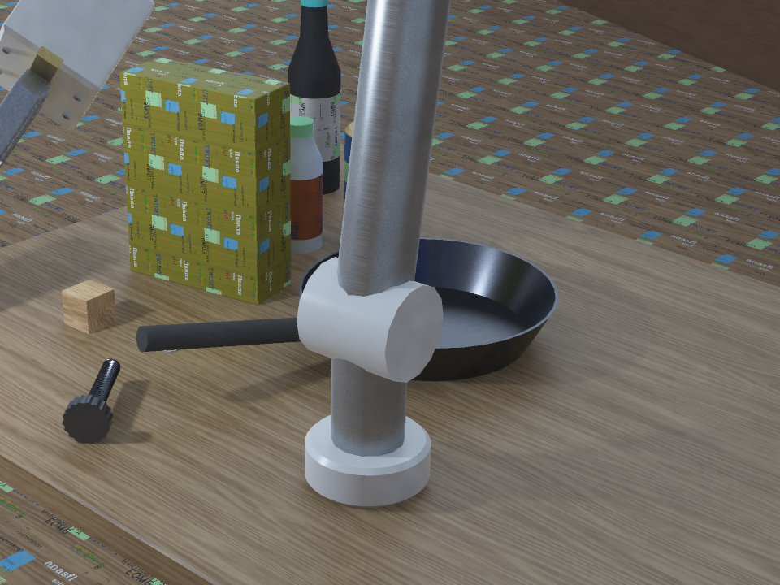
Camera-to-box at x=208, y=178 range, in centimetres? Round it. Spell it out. one hundred forty-one centimetres
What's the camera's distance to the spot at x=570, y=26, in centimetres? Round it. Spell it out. five hundred seventy centimetres
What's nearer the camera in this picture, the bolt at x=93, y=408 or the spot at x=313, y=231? the bolt at x=93, y=408
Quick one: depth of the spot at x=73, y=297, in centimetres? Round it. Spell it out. one hundred thirty-seven centimetres
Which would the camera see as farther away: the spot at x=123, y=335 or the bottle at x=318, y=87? the bottle at x=318, y=87
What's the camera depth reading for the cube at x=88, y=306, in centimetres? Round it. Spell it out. one hundred thirty-six centimetres
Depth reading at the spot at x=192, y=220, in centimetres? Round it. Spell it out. one hundred forty-four centimetres
